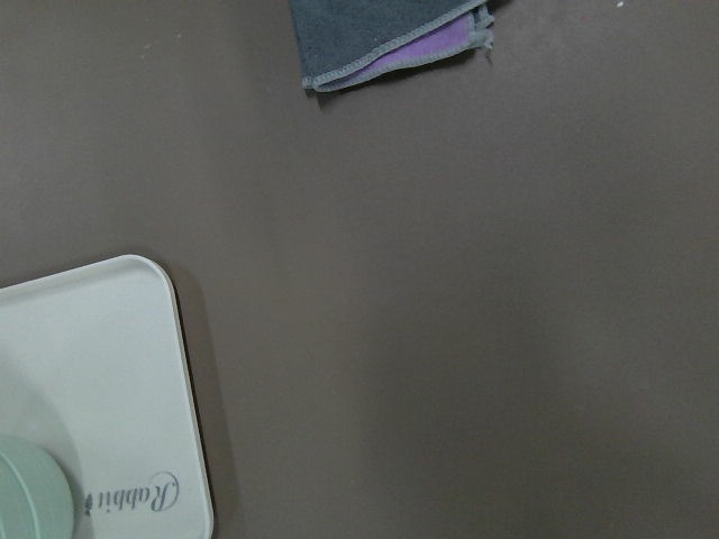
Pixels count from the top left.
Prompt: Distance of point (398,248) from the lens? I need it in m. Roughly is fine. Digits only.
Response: 0.33

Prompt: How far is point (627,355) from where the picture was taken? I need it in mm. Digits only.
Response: 291

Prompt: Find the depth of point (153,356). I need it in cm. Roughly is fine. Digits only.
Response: 38

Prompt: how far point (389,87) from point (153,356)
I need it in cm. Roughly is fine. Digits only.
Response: 25

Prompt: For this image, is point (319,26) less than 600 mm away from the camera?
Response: yes

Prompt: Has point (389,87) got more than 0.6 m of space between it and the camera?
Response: no

